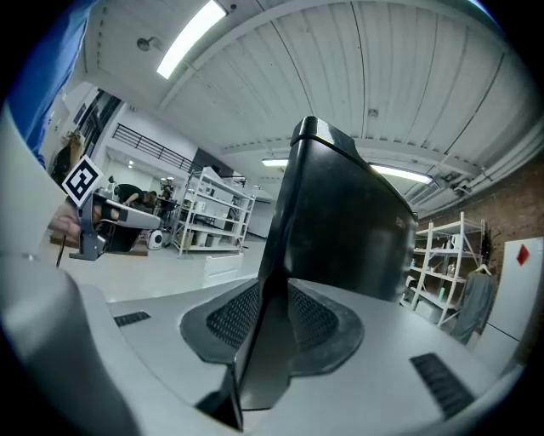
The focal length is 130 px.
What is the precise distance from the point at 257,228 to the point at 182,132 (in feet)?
14.036

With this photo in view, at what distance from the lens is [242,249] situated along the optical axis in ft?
14.054

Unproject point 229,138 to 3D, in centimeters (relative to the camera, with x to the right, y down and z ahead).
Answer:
(-106.5, -184.9, 265.6)

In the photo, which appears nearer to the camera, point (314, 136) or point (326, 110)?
point (314, 136)

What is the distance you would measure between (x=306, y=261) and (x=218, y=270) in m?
0.850

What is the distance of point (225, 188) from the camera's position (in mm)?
3202

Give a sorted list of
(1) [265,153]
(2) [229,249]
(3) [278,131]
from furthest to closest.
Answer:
(2) [229,249]
(1) [265,153]
(3) [278,131]

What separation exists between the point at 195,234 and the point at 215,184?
52.52 inches

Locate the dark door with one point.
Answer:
(339,231)

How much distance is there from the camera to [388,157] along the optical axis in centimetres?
176.6

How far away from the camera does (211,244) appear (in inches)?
122.33

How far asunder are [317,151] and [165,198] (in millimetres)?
5595

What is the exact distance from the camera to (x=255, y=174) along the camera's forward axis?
449.8cm

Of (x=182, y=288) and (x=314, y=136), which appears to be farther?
(x=182, y=288)

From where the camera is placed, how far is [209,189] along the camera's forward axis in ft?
9.209

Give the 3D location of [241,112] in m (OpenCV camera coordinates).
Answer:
(-0.576, -1.801, 1.827)

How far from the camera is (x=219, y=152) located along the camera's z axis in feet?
10.420

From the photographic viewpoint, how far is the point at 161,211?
3.941m
